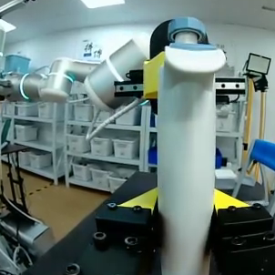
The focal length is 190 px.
[request] Which has more distance from the camera: the spot at column 121, row 196 or the spot at column 71, row 200?
[reply] the spot at column 71, row 200
[request] What's nearer the camera in this picture, the spot at column 82, row 46 or the spot at column 220, row 29?
[reply] the spot at column 220, row 29
[request] In this picture, how far from the camera is the spot at column 155, row 12 (feet)?
[reply] 7.9 feet
[request] Range to the spot at column 238, row 38 (feet)?
[reply] 7.6 feet
[request] What's the range from the camera to the spot at column 232, row 18 (feet)?
[reply] 7.1 feet
